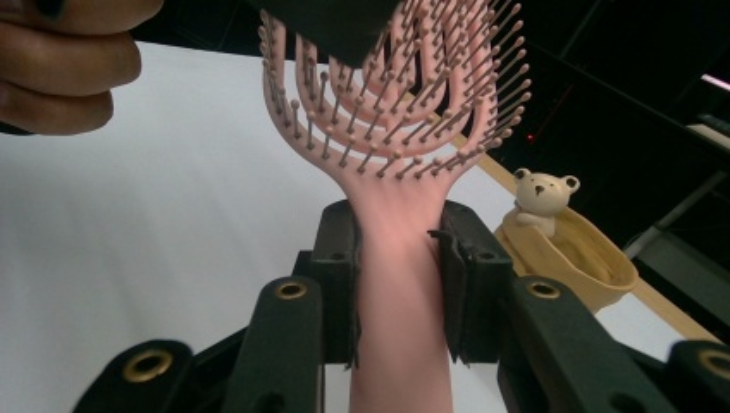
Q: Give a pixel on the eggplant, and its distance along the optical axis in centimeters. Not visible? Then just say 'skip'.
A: skip
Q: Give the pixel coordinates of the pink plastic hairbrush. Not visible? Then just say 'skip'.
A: [400, 284]
